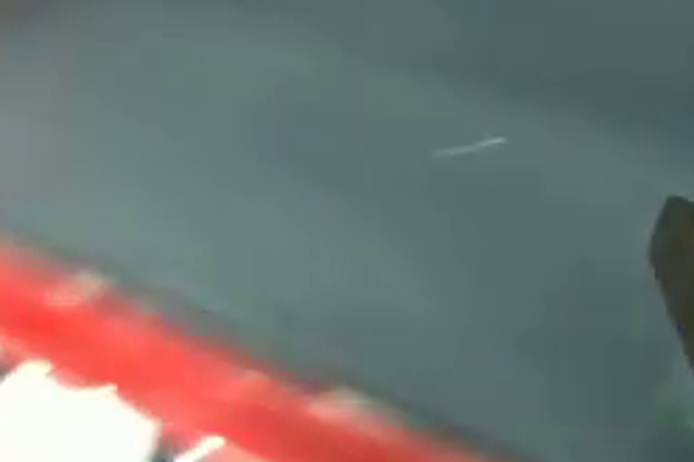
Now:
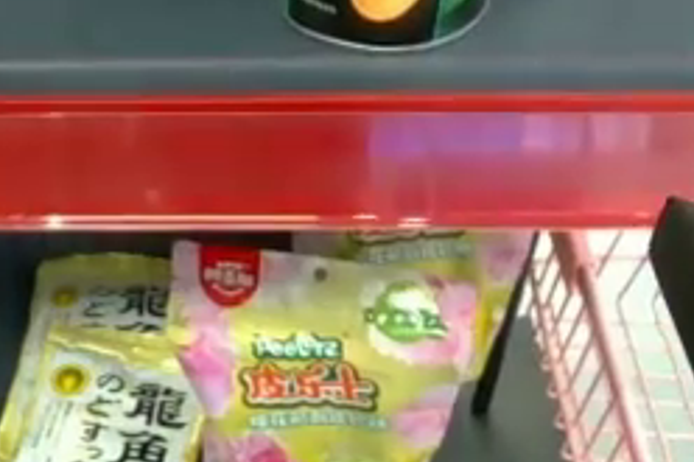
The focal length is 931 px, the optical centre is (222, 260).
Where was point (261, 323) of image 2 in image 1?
out of view
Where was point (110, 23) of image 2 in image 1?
[457, 365]
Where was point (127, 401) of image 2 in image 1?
hidden
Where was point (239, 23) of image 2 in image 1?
[585, 417]
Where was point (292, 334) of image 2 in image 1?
out of view
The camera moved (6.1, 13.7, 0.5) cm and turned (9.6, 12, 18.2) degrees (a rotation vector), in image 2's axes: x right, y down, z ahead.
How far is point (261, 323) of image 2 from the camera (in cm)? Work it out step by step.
In image 1: out of view, so can't triangulate
Depth ≈ 52.0 cm
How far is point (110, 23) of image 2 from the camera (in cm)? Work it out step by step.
In image 1: (457, 365)
Lens distortion: small
Corrected for the turn = (457, 365) rotated by (-9.6, -12, -18.2) degrees = (309, 470)
Disparity in y = 470 - 23 = 447 px
Pixels from centre = 470 - 260 = 210 px
Depth = (focal length × move down - pixels from centre × move ahead) / disparity = (931 × 13.7 - 210 × 0.5) / 447 = (12754.7 - 105) / 447 = 12649.7 / 447 = 28.3 cm
